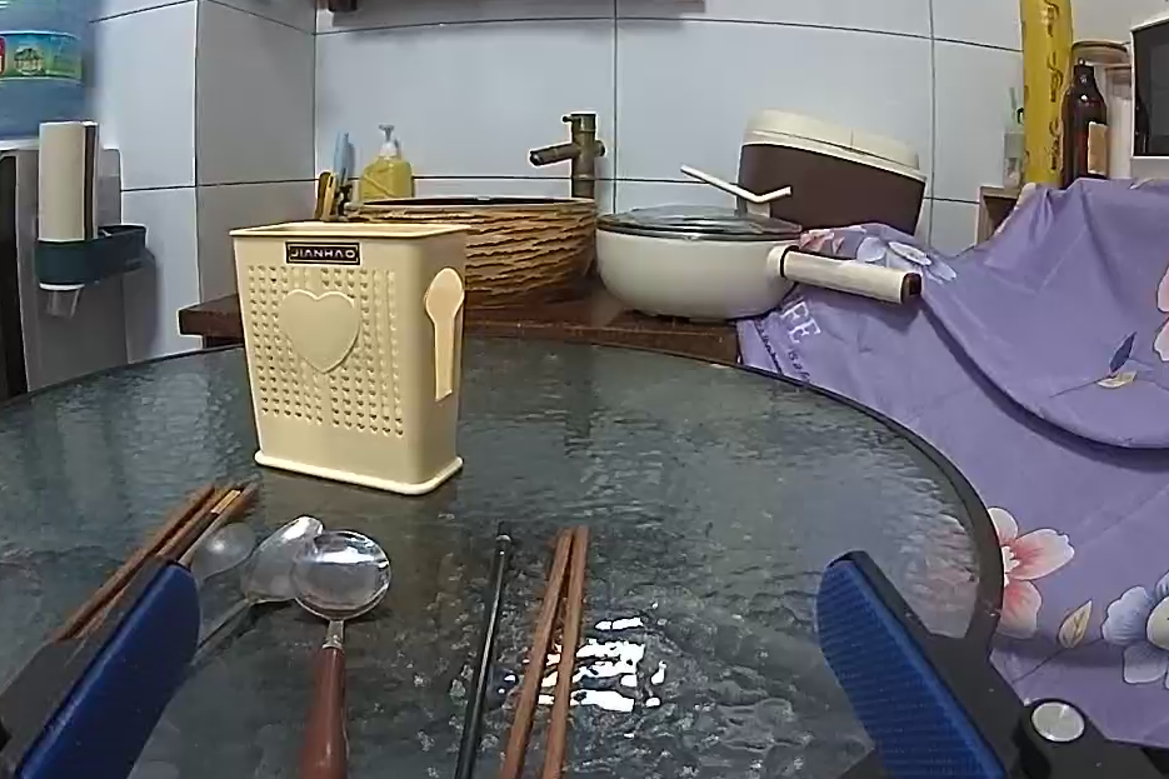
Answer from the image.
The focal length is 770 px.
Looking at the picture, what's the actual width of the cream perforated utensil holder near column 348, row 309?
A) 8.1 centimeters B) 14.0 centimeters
B) 14.0 centimeters
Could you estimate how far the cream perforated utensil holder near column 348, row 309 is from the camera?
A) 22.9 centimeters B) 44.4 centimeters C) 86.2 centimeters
B) 44.4 centimeters
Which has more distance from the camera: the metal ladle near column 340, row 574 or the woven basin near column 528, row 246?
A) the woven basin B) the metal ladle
A) the woven basin
